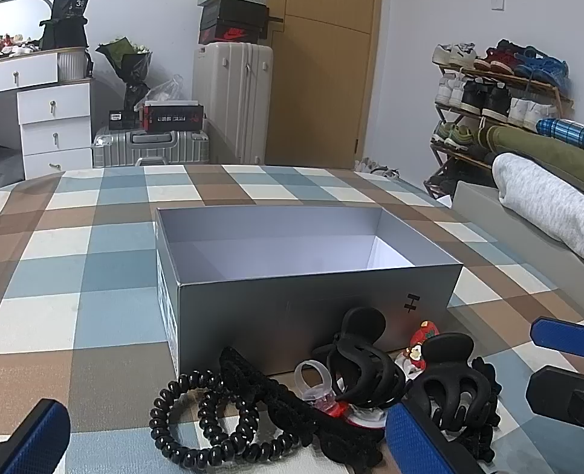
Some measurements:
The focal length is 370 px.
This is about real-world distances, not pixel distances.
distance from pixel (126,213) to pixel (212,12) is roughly 166 cm
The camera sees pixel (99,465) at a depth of 12 cm.
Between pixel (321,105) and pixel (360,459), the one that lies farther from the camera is pixel (321,105).
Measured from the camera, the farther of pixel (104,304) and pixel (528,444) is pixel (104,304).
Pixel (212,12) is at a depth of 160 cm.
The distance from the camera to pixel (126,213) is 38 cm.
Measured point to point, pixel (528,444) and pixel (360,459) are 13 cm apart.
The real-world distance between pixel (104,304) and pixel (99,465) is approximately 13 cm.
